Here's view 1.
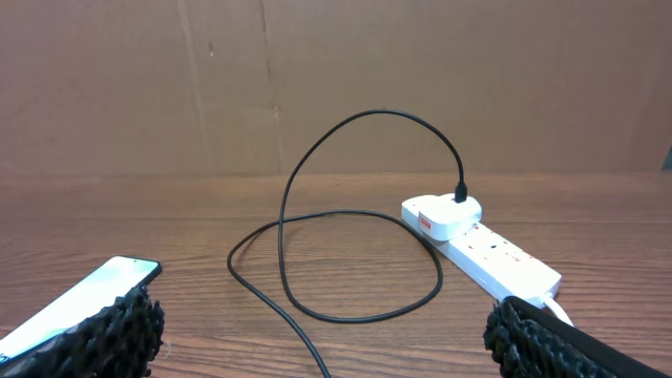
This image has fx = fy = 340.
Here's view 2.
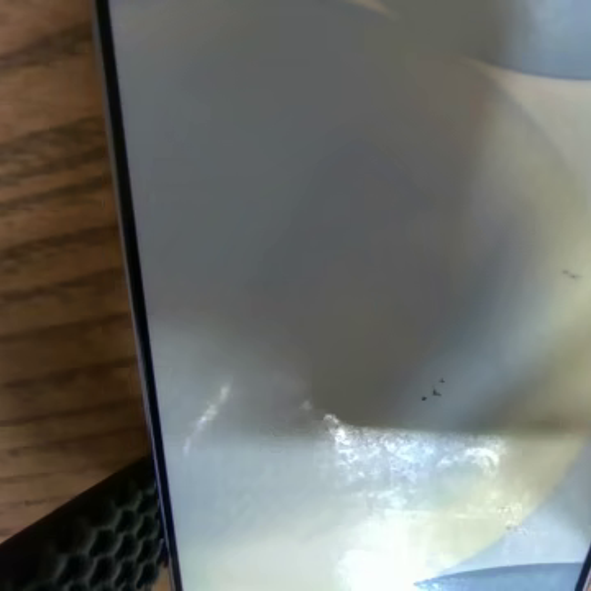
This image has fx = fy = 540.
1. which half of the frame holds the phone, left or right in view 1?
left
